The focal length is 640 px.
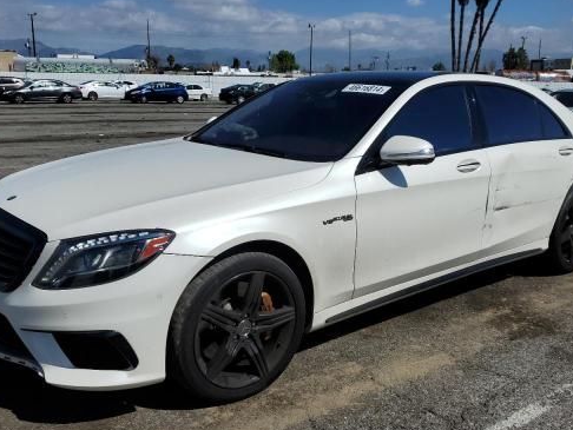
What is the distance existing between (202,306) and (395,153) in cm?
136

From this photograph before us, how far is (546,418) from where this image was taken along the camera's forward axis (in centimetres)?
307

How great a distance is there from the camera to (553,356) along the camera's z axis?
3804 millimetres

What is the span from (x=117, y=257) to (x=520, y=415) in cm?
208

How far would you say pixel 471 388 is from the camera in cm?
338

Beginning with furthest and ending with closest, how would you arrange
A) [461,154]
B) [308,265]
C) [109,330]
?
[461,154], [308,265], [109,330]

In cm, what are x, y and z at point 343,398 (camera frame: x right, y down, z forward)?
(29, 94, 323)

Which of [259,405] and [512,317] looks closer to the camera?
[259,405]

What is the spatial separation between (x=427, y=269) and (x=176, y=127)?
17.7m

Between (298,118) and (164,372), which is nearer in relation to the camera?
(164,372)

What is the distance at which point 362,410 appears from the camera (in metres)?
3.12

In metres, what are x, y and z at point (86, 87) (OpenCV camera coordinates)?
(-14.06, -8.94, 45.10)

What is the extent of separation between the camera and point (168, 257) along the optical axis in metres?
2.75

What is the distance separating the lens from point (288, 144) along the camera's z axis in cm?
382

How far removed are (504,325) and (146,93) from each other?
134 feet

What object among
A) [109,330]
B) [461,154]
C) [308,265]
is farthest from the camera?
[461,154]

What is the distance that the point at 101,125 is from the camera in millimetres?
21133

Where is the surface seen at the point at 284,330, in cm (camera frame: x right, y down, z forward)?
(-1, 59, 324)

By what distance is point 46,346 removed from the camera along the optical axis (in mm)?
2717

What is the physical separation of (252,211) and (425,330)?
1.73 metres

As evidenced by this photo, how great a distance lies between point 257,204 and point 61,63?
262 ft

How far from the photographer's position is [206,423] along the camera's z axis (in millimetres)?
2969
